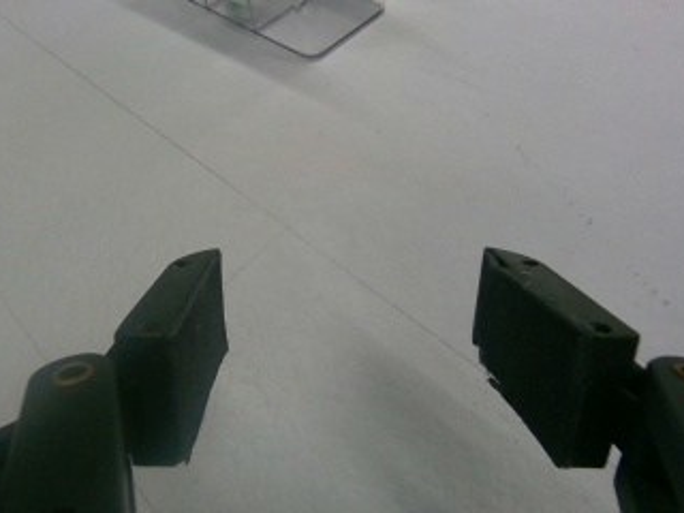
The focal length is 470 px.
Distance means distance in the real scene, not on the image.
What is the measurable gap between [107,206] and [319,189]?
0.289 ft

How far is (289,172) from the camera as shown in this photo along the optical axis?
19.0cm

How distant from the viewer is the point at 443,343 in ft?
0.484

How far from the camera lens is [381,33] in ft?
0.780

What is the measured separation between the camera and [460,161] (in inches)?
7.41

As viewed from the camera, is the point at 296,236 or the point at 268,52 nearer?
the point at 296,236

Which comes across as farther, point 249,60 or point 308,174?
point 249,60

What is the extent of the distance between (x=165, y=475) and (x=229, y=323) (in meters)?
0.049

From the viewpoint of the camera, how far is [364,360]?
0.145m

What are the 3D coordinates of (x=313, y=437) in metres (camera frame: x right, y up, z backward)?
(-0.008, -0.052, -0.133)

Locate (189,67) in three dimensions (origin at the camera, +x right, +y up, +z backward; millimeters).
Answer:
(-79, 97, -232)

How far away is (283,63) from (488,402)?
181 mm

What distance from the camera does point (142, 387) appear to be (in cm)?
6.8

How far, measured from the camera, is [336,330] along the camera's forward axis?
151 millimetres

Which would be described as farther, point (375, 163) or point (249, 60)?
point (249, 60)

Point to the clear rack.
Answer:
(289, 22)

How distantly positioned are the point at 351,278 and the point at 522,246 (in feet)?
0.197

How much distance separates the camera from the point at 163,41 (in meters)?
0.246
